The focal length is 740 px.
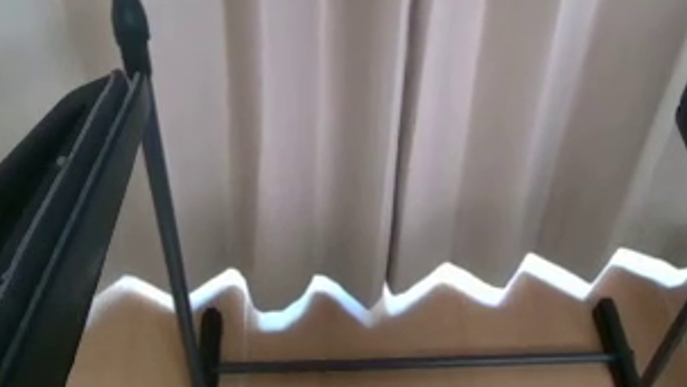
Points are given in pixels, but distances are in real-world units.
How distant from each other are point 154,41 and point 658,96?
0.774 metres

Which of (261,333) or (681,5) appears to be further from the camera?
(261,333)

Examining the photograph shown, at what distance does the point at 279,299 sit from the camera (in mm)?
1483

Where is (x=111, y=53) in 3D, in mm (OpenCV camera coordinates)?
(-330, -202, 1052)

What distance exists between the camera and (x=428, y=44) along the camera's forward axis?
104.6cm

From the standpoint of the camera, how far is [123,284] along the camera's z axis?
151.4cm

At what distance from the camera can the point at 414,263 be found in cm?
145.8

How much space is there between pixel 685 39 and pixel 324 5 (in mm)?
531

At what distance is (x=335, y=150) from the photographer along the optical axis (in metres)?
1.242

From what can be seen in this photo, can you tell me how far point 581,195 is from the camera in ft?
4.493

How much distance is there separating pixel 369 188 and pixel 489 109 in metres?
0.242

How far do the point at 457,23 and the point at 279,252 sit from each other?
0.566 metres

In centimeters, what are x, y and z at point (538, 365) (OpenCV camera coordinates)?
(37.0, 32.1, 143.4)

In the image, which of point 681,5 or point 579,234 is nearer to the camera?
point 681,5

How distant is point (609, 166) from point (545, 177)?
0.112 metres

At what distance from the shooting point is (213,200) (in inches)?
52.03

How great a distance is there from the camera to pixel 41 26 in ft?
3.345

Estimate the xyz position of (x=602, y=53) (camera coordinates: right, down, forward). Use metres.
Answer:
(0.402, -0.219, 1.132)

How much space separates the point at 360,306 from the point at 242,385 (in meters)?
0.275

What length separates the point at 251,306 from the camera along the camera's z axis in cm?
151.3

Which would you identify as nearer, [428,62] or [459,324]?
[428,62]
